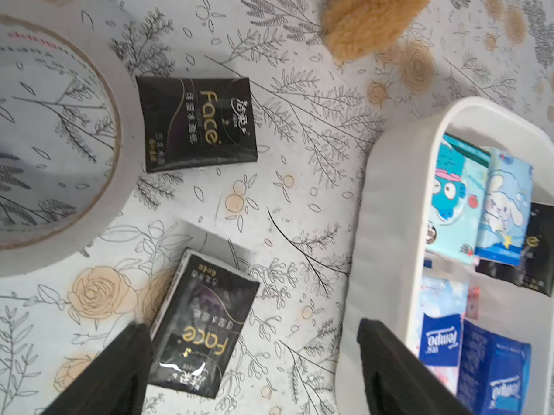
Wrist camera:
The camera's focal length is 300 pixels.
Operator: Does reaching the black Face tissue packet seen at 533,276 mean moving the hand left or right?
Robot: Right.
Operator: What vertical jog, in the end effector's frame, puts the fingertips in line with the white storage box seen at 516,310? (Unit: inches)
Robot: Down 4.7in.
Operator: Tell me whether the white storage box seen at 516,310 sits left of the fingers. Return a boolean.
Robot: False
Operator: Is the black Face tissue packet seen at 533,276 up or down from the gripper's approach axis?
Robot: Down.
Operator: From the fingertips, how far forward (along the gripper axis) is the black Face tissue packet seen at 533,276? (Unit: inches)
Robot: 4.0in.
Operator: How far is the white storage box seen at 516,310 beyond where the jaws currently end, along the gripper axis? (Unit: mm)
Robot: 104mm.
